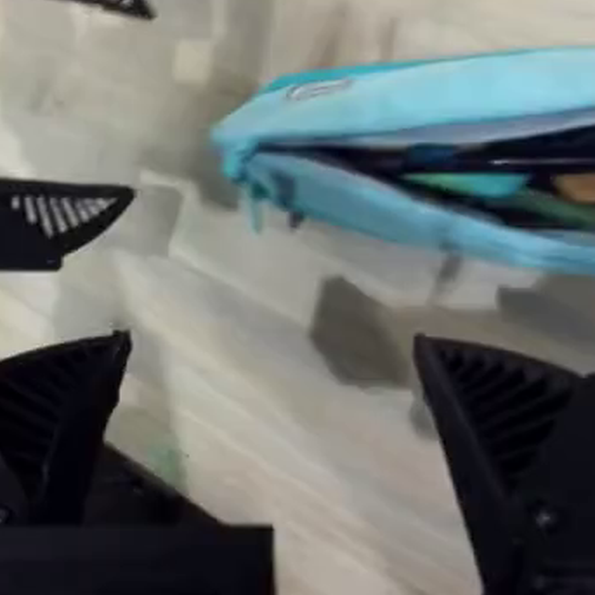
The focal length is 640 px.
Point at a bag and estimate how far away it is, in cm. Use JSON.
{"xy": [429, 153], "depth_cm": 28.8}
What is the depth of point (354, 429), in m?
0.378
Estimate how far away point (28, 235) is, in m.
0.319
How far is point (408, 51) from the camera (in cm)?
34.1
